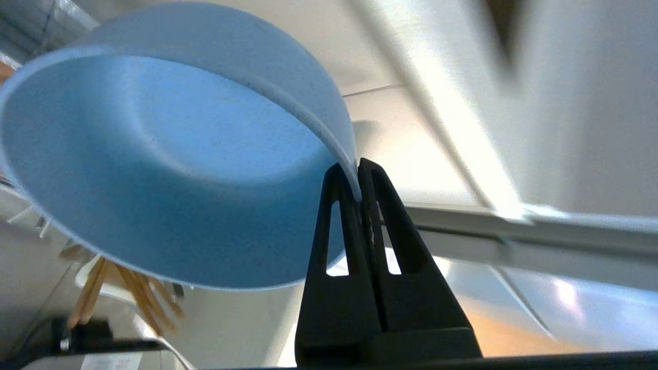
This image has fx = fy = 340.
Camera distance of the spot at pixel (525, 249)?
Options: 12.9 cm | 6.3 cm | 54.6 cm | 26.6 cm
54.6 cm
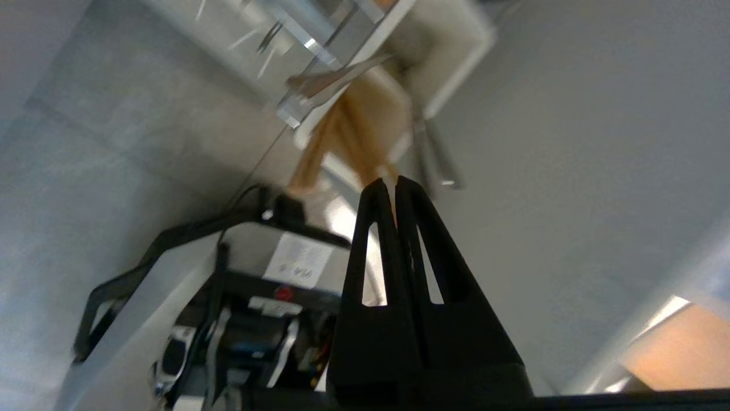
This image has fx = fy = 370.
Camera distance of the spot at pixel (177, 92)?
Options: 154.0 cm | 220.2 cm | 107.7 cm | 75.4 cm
75.4 cm
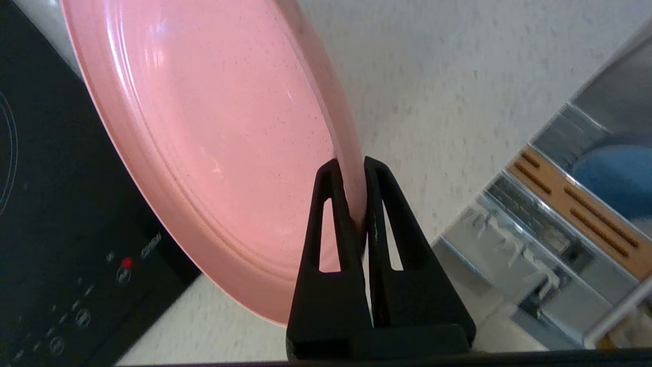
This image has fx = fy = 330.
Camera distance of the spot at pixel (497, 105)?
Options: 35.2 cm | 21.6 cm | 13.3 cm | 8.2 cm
21.6 cm
